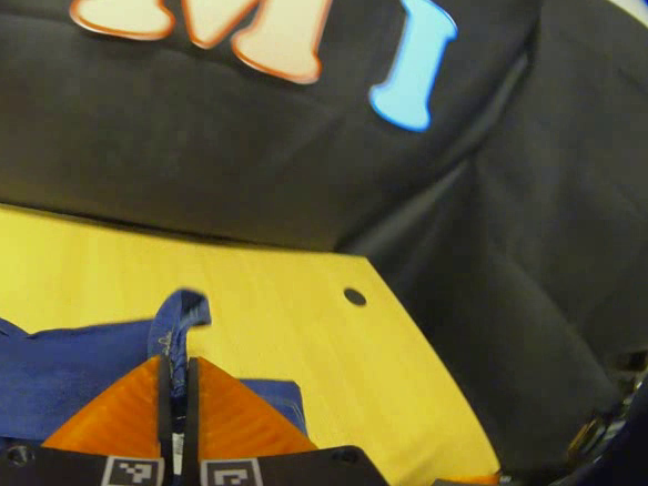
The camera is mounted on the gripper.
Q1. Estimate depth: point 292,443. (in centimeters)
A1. 8.2 cm

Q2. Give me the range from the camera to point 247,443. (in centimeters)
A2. 7.9 cm

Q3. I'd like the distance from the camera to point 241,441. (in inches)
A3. 3.1 in

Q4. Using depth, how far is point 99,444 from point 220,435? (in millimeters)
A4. 32 mm

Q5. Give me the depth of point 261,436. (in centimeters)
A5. 8.3 cm

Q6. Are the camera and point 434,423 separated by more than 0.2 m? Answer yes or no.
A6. yes

